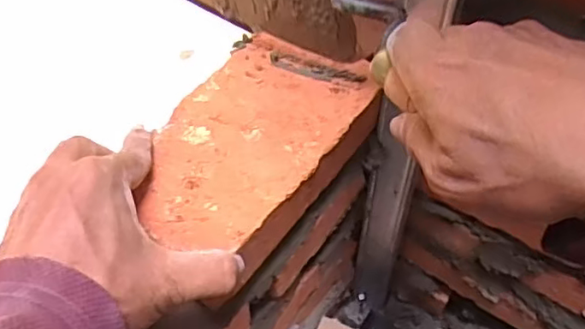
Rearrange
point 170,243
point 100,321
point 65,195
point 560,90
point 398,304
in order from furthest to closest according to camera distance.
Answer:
point 398,304
point 170,243
point 65,195
point 100,321
point 560,90

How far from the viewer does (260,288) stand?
393 mm

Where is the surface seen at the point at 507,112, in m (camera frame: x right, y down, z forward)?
(0.079, -0.019, 0.221)

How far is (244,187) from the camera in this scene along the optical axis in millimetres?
346

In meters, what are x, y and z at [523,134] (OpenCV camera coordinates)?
(0.082, -0.011, 0.215)

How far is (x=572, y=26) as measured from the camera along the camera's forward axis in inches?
12.47

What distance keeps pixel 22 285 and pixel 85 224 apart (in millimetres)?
40

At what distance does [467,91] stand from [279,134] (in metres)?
0.15

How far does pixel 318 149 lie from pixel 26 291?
18.5 cm

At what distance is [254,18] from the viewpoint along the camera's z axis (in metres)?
0.39

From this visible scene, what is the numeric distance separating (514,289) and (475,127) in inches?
14.15

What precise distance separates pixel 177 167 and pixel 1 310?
0.14 metres

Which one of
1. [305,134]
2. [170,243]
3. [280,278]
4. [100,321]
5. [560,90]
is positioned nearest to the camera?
[560,90]

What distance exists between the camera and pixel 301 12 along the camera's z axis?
36.8 cm

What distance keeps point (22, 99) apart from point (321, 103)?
0.64 metres

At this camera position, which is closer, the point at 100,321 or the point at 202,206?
the point at 100,321

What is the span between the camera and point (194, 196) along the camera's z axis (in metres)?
0.34

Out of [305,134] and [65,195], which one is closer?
[65,195]

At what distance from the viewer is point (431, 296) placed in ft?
2.06

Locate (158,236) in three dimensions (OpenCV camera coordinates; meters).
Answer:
(-0.072, 0.039, 0.325)

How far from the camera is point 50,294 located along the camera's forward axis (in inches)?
9.25

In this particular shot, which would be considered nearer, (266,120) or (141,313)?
(141,313)

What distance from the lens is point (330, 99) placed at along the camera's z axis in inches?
15.23
